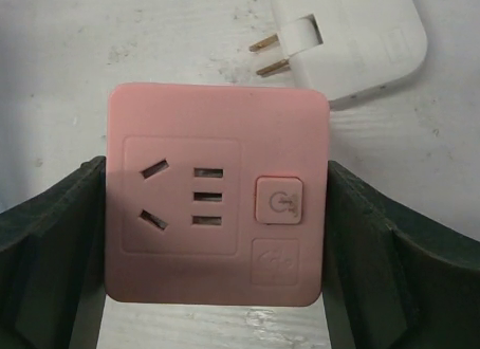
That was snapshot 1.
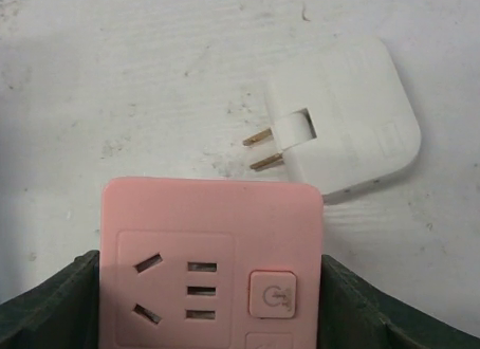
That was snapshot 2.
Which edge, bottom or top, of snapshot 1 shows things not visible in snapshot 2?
bottom
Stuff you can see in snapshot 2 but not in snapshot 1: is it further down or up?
up
